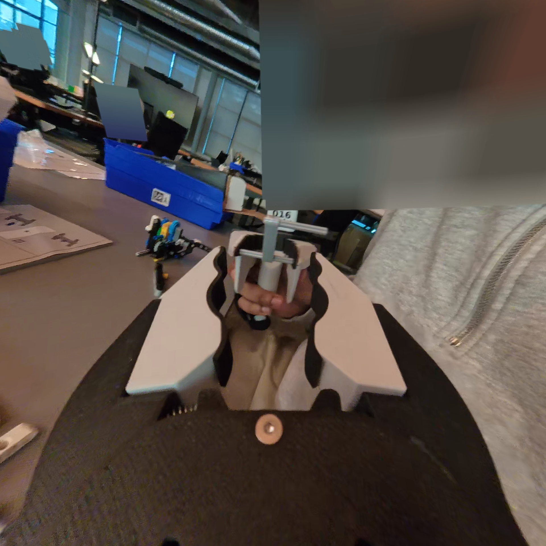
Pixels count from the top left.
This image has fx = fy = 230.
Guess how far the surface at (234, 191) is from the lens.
59.3 cm.

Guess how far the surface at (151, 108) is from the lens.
420.1 cm.

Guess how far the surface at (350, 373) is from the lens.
6.6 cm.

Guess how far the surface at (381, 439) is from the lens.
4.9 cm.

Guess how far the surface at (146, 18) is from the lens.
494.7 cm.

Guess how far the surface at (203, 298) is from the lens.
9.3 cm.

